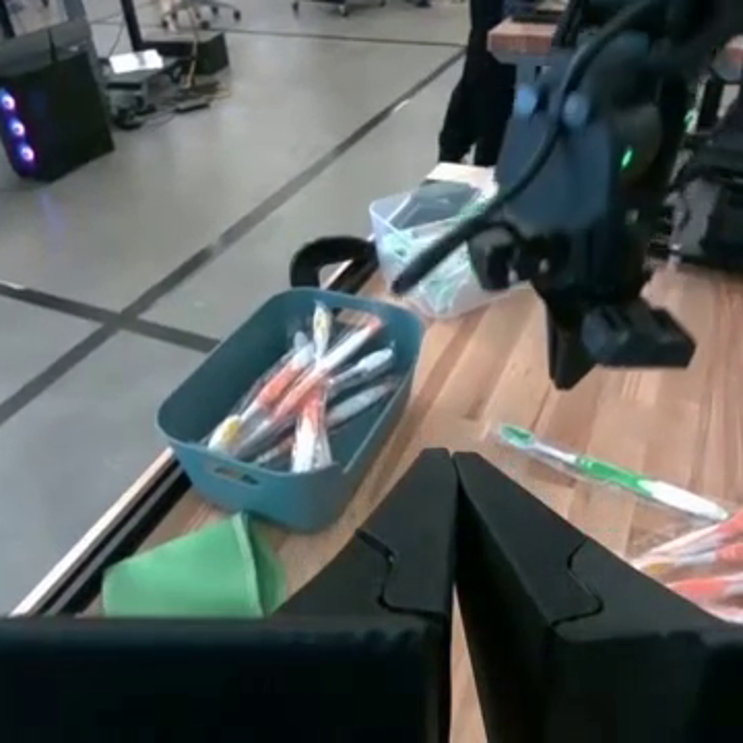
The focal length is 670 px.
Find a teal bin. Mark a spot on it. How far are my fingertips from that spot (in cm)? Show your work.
Where the fingertips would meet: at (452, 493), depth ~ 11.0 cm
Teal bin: at (300, 502), depth ~ 44.9 cm
Forward = object depth - fingertip depth = 44.9 - 11.0 = 33.9 cm
Right of the fingertips ~ -7.0 cm
Down from the fingertips ~ 6.5 cm
Total distance = sqrt(forward**2 + right**2 + down**2) = sqrt(33.9**2 + (-7.0)**2 + 6.5**2) = 35.2 cm
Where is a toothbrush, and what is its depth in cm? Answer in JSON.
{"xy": [589, 467], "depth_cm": 51.7}
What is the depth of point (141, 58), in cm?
405.9
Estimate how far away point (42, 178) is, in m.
3.20
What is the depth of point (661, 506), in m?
0.49
